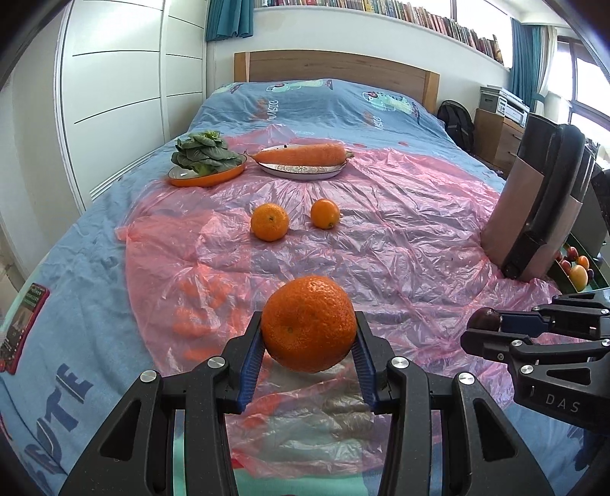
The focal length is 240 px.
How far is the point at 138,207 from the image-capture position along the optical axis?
12.18 inches

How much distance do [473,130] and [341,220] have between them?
1914 mm

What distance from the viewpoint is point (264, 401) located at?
0.134 metres

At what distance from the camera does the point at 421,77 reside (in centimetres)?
120.4

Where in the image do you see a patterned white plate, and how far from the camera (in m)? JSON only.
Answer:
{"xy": [305, 171], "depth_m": 0.422}

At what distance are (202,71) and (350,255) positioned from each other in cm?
191.7

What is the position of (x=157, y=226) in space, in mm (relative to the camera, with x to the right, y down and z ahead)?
(-196, -42, 262)

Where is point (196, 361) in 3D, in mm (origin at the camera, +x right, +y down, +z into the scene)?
(-81, 77, 148)

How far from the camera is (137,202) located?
12.64 inches

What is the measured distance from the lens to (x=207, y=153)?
381mm

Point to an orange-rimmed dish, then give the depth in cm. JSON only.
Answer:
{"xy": [208, 178], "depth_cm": 37.3}

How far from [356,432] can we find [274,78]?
1861 millimetres

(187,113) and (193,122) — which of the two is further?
(187,113)

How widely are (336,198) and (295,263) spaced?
6.02 inches

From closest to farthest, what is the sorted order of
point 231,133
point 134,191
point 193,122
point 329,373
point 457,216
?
point 329,373, point 457,216, point 134,191, point 231,133, point 193,122

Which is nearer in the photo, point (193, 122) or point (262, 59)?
point (193, 122)

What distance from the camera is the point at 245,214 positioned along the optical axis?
0.297m

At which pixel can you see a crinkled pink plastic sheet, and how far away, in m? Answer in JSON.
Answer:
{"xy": [400, 237], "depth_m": 0.276}

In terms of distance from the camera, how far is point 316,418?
0.419 feet

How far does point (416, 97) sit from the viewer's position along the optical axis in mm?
1315

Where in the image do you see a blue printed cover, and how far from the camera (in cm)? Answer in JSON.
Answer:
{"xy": [324, 103], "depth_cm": 94.4}
